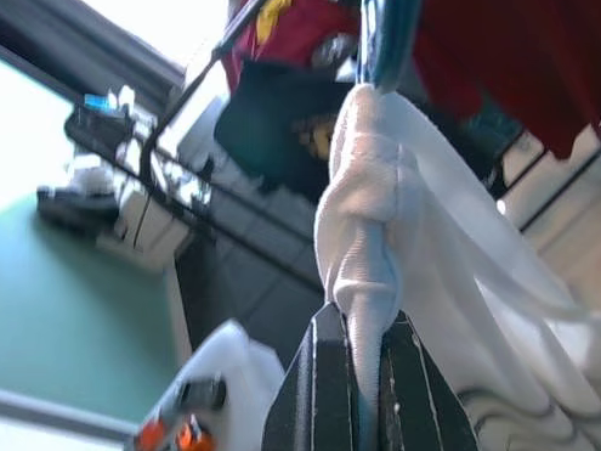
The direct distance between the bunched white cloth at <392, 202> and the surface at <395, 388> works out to 3.5 centimeters.
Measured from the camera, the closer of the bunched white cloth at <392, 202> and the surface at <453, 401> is the surface at <453, 401>.
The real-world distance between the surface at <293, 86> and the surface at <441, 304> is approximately 73.4 centimeters.
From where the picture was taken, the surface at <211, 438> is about 108.6 centimeters away.
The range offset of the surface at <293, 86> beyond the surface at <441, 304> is 69.1 centimeters.
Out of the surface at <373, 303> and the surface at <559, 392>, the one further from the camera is the surface at <559, 392>.
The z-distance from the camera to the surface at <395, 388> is 7.1 centimeters.
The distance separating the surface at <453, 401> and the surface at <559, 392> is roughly 7.1 centimeters.
